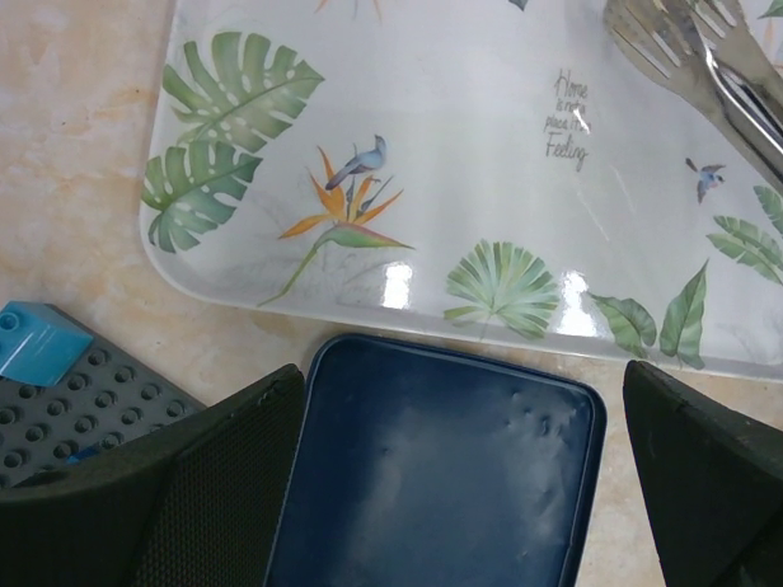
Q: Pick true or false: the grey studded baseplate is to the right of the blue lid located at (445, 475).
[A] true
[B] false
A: B
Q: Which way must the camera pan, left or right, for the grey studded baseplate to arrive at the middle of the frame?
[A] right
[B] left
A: B
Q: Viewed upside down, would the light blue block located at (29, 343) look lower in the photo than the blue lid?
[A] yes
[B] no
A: A
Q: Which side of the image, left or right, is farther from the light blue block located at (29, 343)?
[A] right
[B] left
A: A
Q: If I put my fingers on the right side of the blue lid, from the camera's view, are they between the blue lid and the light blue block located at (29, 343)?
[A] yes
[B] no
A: B
